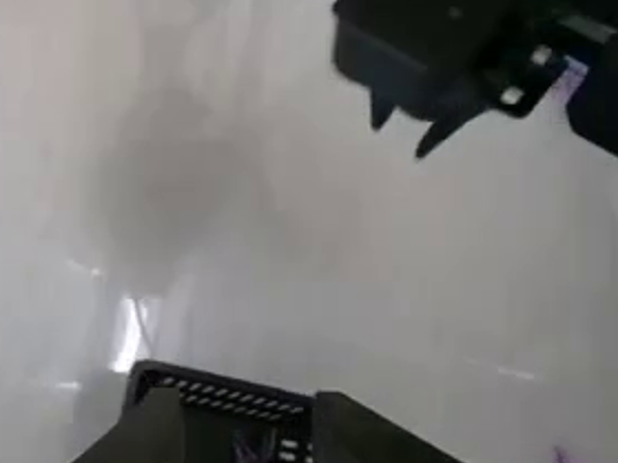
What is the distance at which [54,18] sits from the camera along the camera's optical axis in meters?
0.388

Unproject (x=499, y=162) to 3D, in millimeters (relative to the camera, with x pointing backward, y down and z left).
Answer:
(-507, -44, -122)

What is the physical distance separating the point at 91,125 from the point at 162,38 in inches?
2.71

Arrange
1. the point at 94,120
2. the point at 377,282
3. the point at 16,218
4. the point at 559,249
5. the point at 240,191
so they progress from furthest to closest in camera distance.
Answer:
1. the point at 559,249
2. the point at 377,282
3. the point at 240,191
4. the point at 94,120
5. the point at 16,218

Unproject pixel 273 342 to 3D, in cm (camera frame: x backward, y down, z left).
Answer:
(-40.7, 6.3, 2.1)

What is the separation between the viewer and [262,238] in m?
0.417

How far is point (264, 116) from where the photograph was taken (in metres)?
0.435

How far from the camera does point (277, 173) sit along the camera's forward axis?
431 millimetres

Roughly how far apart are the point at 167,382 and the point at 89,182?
4.72 inches

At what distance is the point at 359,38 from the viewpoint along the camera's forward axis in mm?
248

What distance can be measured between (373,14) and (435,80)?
2.9 centimetres

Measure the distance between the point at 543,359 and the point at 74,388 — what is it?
0.304m

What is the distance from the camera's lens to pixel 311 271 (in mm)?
427

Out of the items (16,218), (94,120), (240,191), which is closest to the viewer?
(16,218)

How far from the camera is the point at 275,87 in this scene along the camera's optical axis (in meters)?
0.442

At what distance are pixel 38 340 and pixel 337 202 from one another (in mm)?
195

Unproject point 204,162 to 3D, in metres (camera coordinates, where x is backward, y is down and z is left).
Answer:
(-0.411, -0.039, 0.061)

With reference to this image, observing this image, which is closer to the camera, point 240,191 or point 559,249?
point 240,191

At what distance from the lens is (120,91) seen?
397 mm

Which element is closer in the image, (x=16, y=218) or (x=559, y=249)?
(x=16, y=218)

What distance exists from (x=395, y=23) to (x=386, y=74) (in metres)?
0.017

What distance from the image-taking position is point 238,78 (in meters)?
0.432

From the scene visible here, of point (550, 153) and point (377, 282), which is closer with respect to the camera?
point (377, 282)
